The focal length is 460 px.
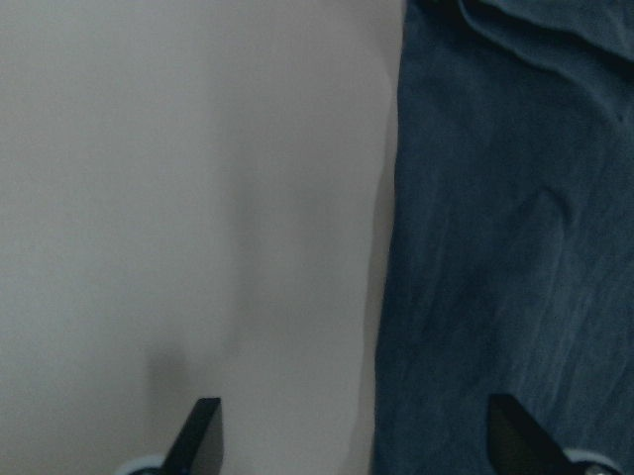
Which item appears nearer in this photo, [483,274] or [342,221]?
[342,221]

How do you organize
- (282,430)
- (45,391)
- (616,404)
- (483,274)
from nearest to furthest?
(45,391) → (282,430) → (483,274) → (616,404)

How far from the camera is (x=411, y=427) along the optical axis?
0.225 m

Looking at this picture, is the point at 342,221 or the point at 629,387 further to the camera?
the point at 629,387

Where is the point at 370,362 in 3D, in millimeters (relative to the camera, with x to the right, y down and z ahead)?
(25, 57, 213)

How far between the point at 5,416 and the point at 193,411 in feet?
0.285

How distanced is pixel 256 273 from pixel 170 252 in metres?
0.037

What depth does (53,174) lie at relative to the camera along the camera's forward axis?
0.182m

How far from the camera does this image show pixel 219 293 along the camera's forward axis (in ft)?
0.648

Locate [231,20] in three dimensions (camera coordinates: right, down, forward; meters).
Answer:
(-0.039, -0.100, 0.210)

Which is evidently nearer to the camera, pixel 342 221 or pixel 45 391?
pixel 45 391

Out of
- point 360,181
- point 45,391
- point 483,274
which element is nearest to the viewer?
point 45,391

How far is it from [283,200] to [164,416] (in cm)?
10.3

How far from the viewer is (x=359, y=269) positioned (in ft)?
0.712

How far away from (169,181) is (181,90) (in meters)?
0.040

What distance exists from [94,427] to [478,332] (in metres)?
0.182

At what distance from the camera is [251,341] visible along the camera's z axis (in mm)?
199

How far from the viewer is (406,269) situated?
0.755 feet

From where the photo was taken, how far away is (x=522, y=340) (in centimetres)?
24.3

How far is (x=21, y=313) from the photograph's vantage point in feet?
0.575

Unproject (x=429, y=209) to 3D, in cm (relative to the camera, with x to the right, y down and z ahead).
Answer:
(5.8, -1.6, 23.9)

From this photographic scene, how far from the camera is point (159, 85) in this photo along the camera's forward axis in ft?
0.647

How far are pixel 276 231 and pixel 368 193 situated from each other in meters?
0.049
